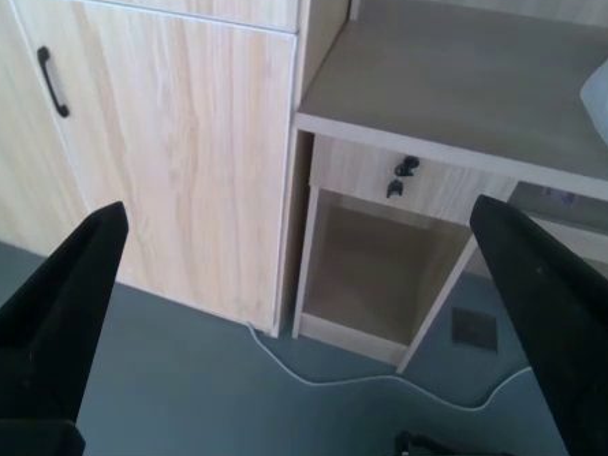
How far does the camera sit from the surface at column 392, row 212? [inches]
48.8 in, roughly.
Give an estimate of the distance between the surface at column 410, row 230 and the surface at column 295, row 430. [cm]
Around 59.4 cm.
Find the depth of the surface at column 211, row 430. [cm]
The camera is 97.9 cm from the surface at column 211, row 430.
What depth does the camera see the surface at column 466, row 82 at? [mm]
725 mm.
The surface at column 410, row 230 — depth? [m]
About 1.251 m from the camera.
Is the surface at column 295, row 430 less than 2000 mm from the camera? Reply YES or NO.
YES
